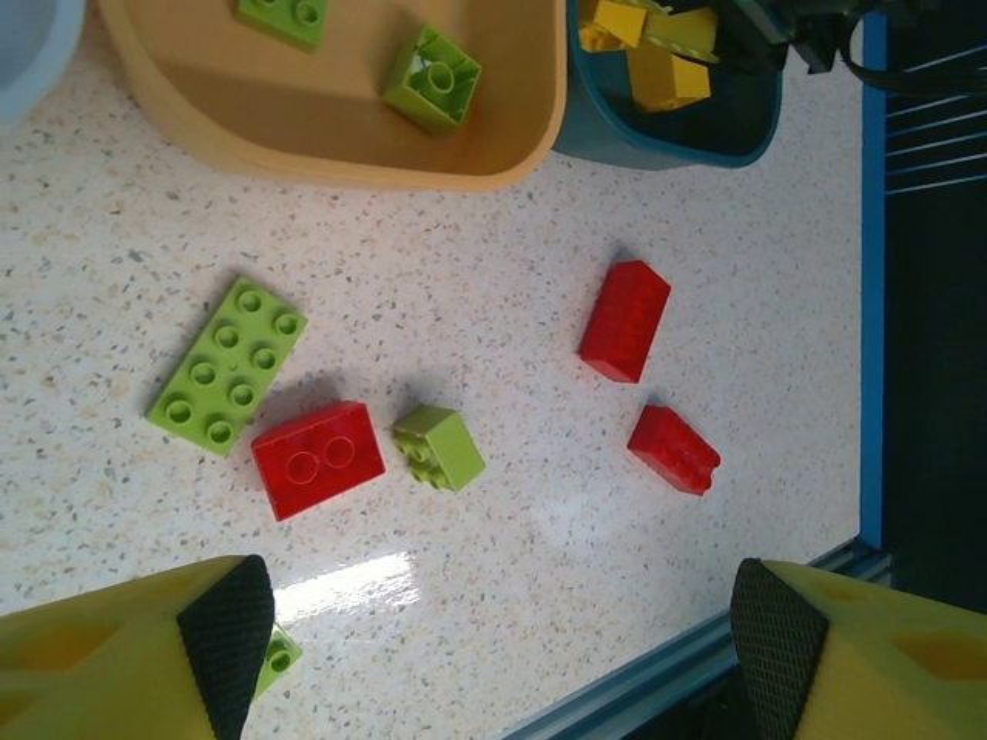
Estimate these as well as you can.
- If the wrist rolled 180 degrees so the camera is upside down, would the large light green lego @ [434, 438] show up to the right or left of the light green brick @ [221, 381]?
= left
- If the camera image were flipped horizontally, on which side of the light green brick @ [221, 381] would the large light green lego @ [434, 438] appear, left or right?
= left
